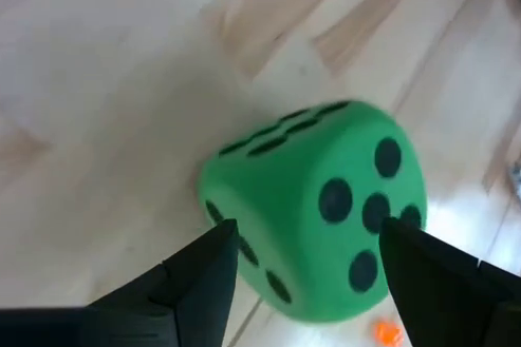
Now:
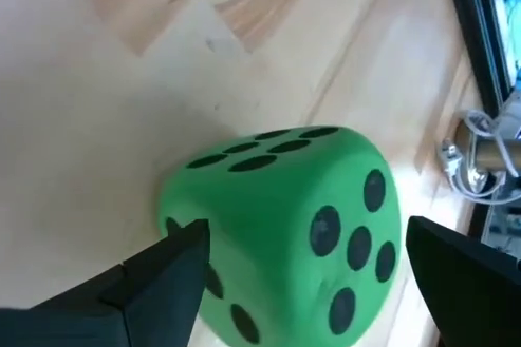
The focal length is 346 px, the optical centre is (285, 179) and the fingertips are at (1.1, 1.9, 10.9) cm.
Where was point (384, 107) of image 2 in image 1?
[452, 128]
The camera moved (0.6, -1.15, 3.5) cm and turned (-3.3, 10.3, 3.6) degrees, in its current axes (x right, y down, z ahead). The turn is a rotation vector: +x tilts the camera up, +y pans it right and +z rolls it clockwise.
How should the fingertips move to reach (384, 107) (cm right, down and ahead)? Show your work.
Match in image 1: (452, 128)
Lens distortion: small
With the camera's turn undone = (452, 128) rotated by (3.3, -10.3, -3.6) degrees = (378, 103)
Disparity in x = 378 − 384 = -6 px, too small to triangulate
Depth ≈ 29.3 cm
Right of the camera = (x − centre x) × depth / focal length = (384 − 285) × 29.3 / 346 = 8.4 cm
Down from the camera = (y − centre y) × depth / focal length = (107 − 179) × 29.3 / 346 = -6.1 cm
From the fingertips = (right, down, depth) − fingertips = (8.4, -6.1, 29.3) − (1.1, 1.9, 10.9) = (7.3, -8.0, 18.4) cm
Between the fingers? no
